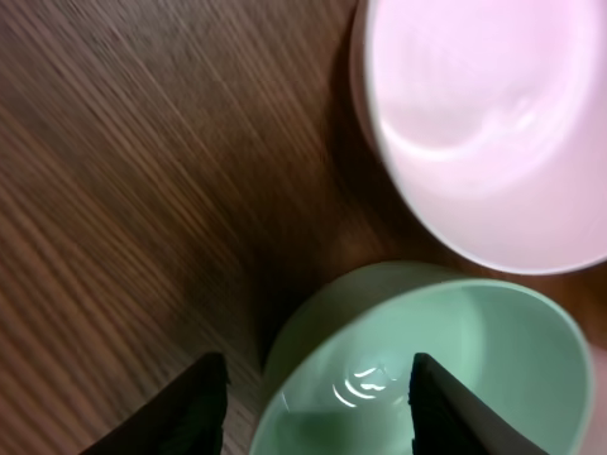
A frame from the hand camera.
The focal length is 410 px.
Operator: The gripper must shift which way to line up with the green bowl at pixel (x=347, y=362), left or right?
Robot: The green bowl is positioned to the gripper's right.
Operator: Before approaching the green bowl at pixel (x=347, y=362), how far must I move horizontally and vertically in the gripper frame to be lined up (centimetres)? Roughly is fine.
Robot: The gripper should go 1 cm to the right and 5 cm down.
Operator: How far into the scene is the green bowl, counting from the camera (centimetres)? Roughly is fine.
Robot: The depth of the green bowl is 17 cm.
